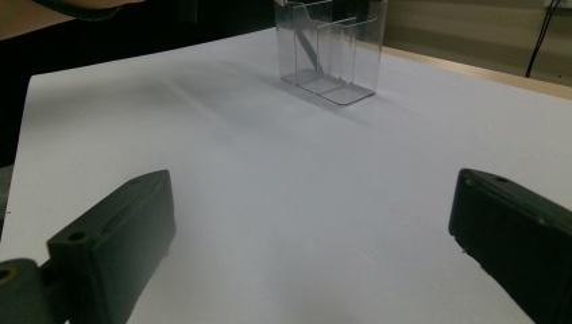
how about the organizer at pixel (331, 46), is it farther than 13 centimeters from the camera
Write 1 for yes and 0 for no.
1

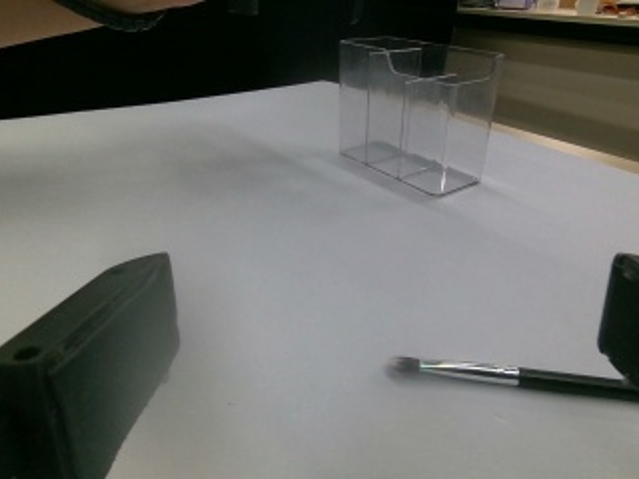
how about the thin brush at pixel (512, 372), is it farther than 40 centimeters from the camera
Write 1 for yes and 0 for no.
0

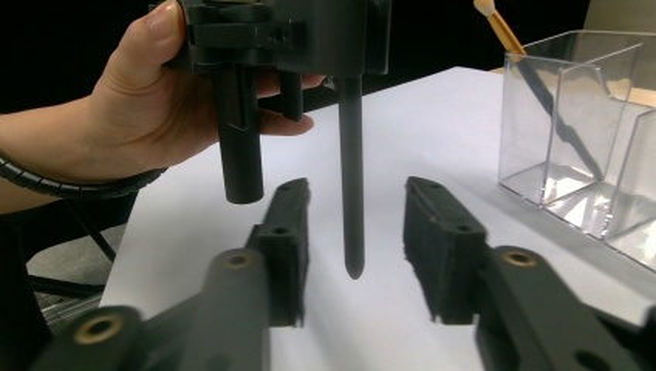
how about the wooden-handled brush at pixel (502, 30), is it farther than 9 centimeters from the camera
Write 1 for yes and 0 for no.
1

